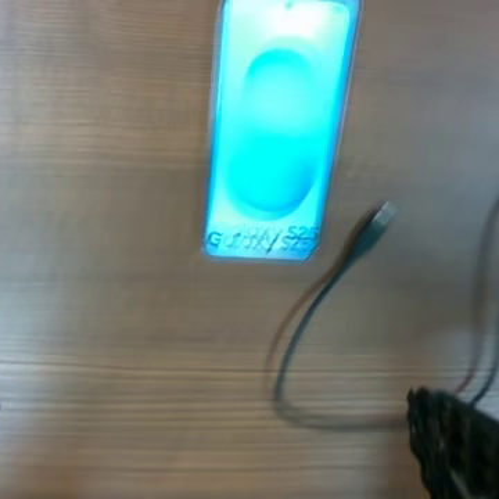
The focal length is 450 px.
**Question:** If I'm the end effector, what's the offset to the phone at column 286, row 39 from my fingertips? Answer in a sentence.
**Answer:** Relative to the jaws and in their own frame, the phone at column 286, row 39 is 0.039 meters right, 0.068 meters up and 0.187 meters forward.

